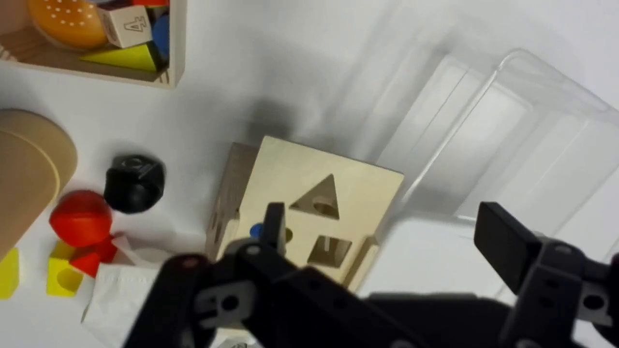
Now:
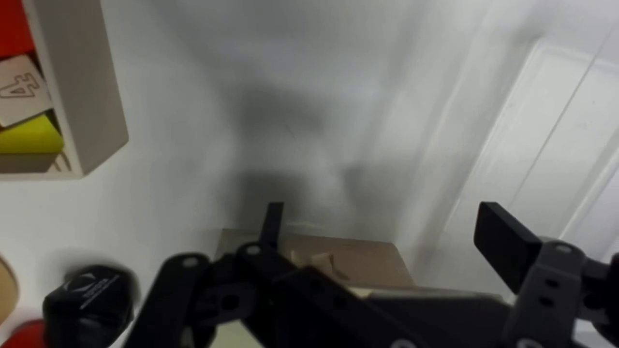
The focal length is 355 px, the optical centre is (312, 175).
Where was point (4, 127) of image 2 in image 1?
[122, 48]
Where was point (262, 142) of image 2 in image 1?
[272, 87]
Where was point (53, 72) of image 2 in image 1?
[175, 23]
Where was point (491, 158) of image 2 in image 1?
[410, 122]
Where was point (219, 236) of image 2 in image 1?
[229, 148]
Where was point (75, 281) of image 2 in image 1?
[128, 161]
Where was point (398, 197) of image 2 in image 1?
[351, 139]
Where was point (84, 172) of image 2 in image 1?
[175, 86]
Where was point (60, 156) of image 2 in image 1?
[164, 73]
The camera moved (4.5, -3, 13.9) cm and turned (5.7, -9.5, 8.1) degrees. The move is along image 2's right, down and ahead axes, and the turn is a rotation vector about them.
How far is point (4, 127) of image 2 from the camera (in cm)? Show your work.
In image 1: (122, 48)
Lens distortion: small
Without the rotation = (122, 48) rotated by (-5.7, 9.5, -8.1) degrees = (184, 115)
Shift in x = 184 − 4 = 180 px
Pixels from centre = 184 − 312 = -128 px
Depth = (focal length × move right − pixels from centre × move ahead) / shift = (355 × 4.5 − (-128) × 13.9) / 180 = (1597.5 − (-1779.2)) / 180 = 3376.7 / 180 = 18.8 cm
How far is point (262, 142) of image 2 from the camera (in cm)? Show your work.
In image 1: (272, 87)
Lens distortion: small
Without the rotation = (272, 87) rotated by (-5.7, 9.5, -8.1) degrees = (322, 126)
Shift in x = 322 − 262 = 60 px
Pixels from centre = 322 − 312 = 10 px
Depth = (focal length × move right − pixels from centre × move ahead) / shift = (355 × 4.5 − 10 × 13.9) / 60 = (1597.5 − 139) / 60 = 1458.5 / 60 = 24.3 cm
